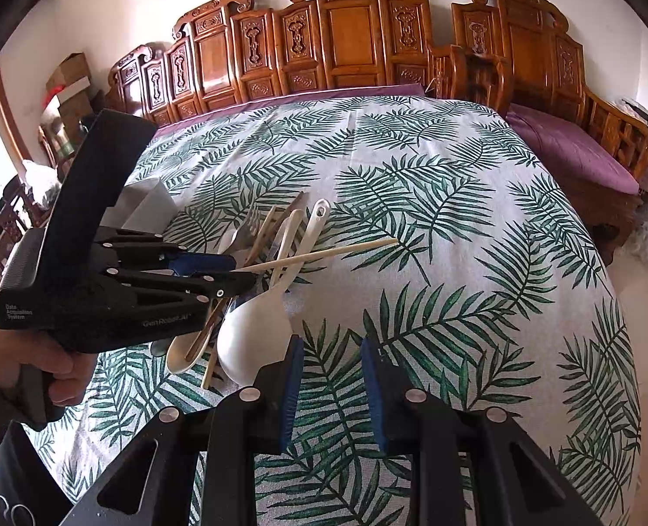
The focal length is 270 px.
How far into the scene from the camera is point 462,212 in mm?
238

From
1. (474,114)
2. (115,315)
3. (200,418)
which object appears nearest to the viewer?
(200,418)

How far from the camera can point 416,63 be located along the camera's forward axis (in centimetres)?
86.3

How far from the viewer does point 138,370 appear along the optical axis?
17.7 cm

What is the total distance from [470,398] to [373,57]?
1241 millimetres

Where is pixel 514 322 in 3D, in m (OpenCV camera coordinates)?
(0.139, 0.042, 0.157)

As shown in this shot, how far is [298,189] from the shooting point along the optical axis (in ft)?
0.980

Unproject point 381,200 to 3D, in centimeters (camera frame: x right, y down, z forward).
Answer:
(5.8, -6.3, 26.3)

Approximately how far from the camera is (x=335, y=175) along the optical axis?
305 mm

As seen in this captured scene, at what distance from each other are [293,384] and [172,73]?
173.9 cm

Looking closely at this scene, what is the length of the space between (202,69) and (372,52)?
87.6cm

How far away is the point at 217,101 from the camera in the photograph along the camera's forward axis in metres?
1.158

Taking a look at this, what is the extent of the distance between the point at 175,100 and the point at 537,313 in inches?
68.92

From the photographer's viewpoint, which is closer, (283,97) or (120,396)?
(120,396)

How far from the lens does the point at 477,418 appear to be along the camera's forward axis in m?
0.063

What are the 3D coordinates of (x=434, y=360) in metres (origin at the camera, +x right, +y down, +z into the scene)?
(0.071, 0.062, 0.154)

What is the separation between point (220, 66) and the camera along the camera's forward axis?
3.374 ft

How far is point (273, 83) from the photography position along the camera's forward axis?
3.477 feet

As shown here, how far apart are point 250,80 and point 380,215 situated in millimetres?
1253

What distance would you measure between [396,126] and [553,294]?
13.48 inches

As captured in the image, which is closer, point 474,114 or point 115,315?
point 115,315

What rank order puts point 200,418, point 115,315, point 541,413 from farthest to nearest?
point 541,413 → point 115,315 → point 200,418
